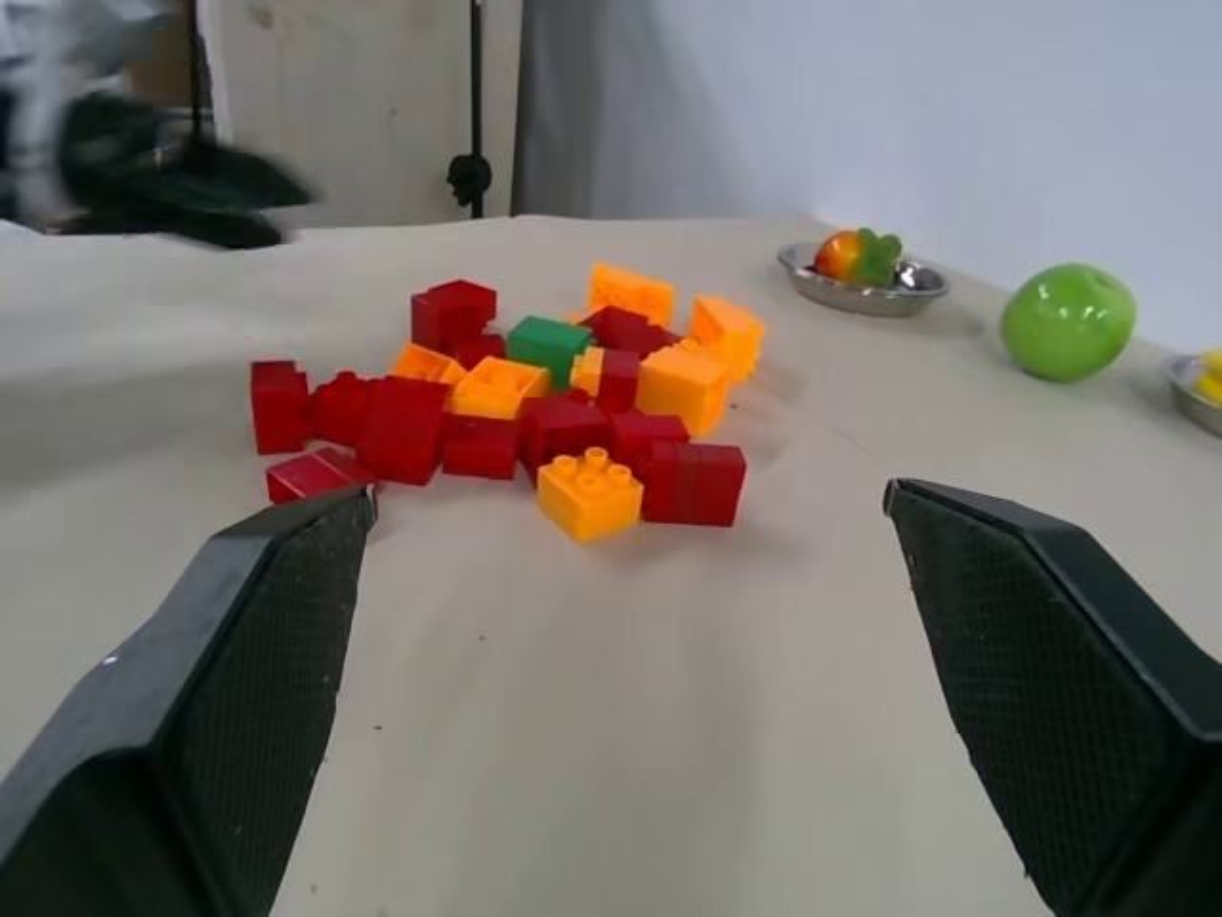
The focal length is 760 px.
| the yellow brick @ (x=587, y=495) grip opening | 1.6 in |
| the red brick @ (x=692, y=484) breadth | 1.6 in |
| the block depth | 15.5 in |
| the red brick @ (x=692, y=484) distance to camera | 12.3 in |
